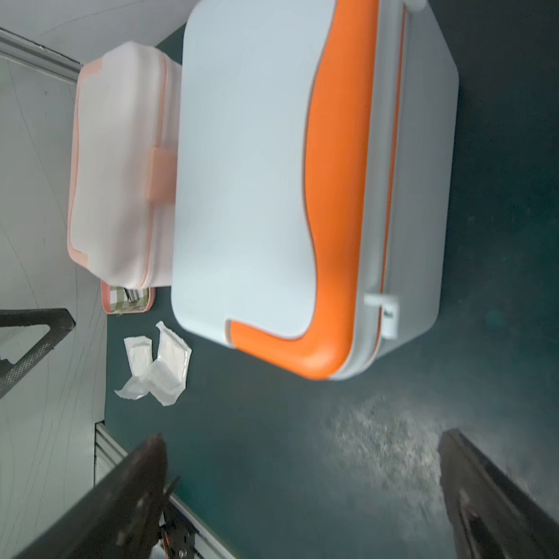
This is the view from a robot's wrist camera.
**What forward advance puts the fingertips level with the orange insert at x=314, y=356?**
55 millimeters

